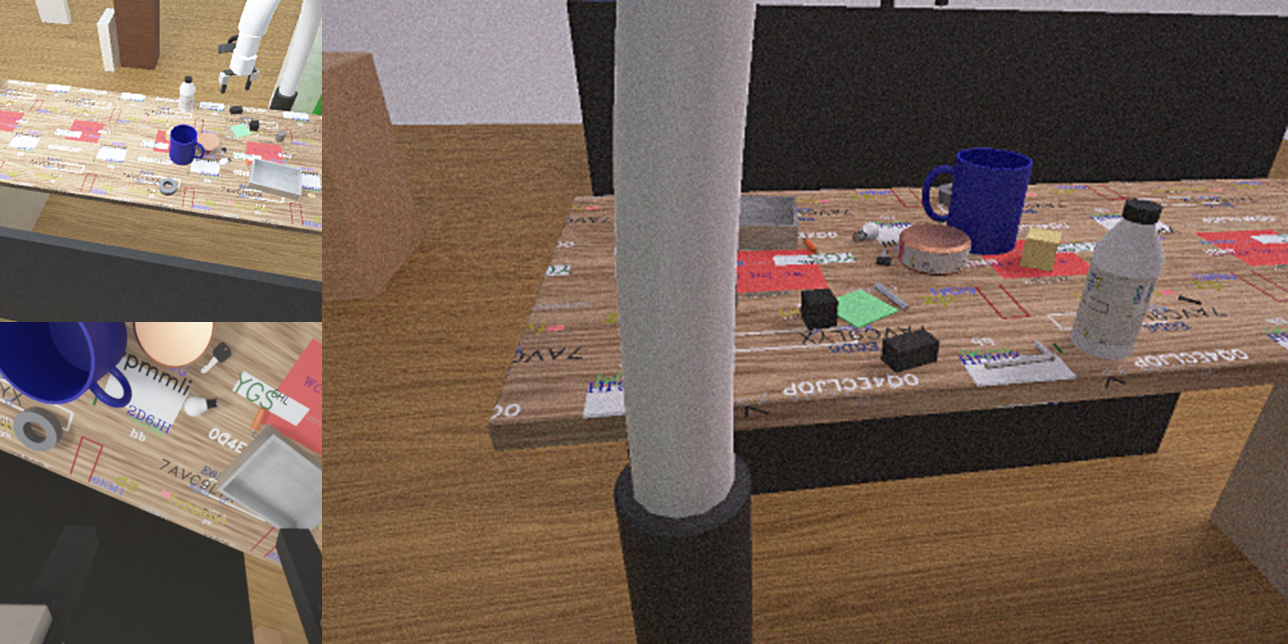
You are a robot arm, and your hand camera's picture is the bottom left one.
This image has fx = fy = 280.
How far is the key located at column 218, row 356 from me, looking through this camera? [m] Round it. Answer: 0.32 m
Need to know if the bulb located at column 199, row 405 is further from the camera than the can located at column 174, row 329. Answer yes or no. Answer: yes
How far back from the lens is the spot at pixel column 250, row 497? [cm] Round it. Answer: 42 cm
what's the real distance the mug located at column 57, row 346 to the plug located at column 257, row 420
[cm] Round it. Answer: 26 cm
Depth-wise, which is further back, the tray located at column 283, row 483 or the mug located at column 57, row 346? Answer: the tray
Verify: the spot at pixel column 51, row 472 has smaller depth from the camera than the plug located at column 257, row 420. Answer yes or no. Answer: no
